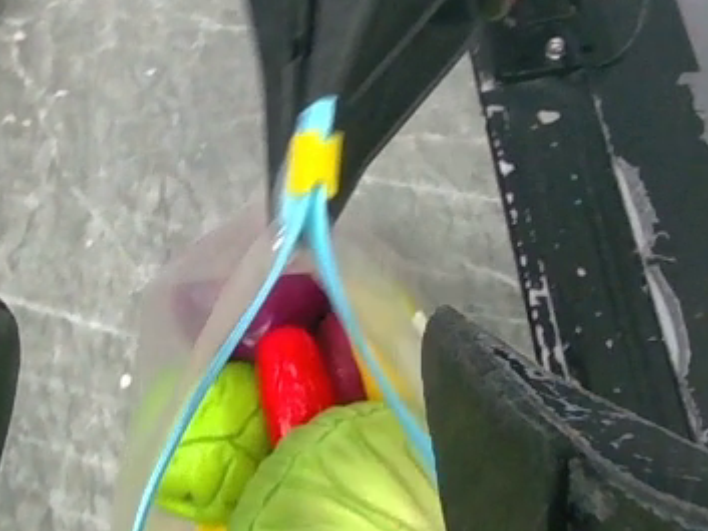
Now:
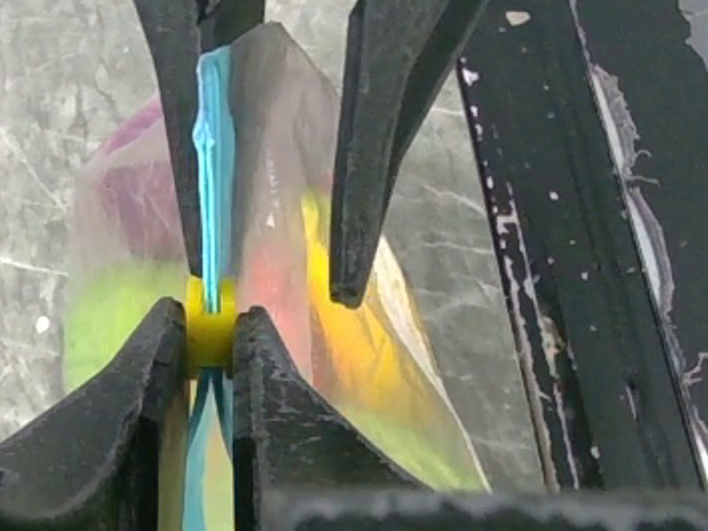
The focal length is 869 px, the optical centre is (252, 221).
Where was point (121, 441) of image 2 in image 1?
on the gripper
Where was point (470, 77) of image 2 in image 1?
[506, 168]
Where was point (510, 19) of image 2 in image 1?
[541, 117]
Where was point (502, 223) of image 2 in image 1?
[534, 296]
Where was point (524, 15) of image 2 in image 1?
[554, 114]
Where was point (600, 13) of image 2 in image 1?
[622, 112]
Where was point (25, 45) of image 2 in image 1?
[117, 140]
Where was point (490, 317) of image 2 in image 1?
hidden
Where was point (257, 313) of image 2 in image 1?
moved
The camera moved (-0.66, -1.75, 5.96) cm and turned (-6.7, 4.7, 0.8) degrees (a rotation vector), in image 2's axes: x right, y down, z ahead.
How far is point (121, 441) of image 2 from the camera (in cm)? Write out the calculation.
Match in image 1: it moves with the camera, so can't triangulate
Depth by eye: about 8.6 cm
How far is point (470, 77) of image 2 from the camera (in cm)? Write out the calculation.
Match in image 1: (506, 168)
Lens distortion: small
With the camera's turn undone = (506, 168) rotated by (6.7, -4.7, -0.8) degrees = (432, 64)
Disparity in x = 432 - 470 = -38 px
Pixels from centre = 432 - 252 = 180 px
Depth = (focal length * move right - pixels from centre * move ahead) / disparity = (869 * (-0.66) - 180 * 5.96) / (-38) = (-573.54 - 1072.8) / (-38) = -1646.34 / (-38) = 43.3 cm
